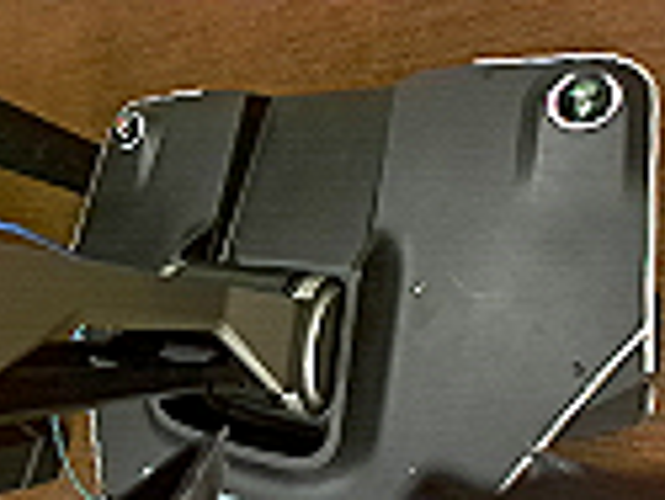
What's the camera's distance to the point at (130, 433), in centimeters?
Roughly 50.6 centimeters from the viewpoint.
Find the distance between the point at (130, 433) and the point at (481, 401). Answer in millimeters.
Roughly 364 millimeters in a straight line.
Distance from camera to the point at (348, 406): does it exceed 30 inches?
No.
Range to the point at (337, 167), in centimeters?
Roughly 54.7 centimeters from the viewpoint.
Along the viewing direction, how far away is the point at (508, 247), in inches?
Roughly 16.8 inches.
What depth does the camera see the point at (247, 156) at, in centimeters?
Roughly 58.8 centimeters from the viewpoint.
